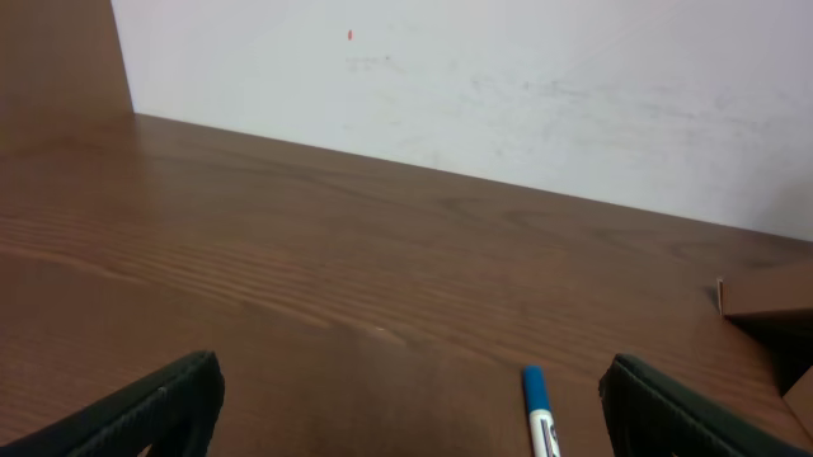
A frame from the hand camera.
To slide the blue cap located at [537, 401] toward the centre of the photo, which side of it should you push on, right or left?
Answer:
right
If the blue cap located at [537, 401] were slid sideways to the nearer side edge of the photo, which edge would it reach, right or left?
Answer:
right
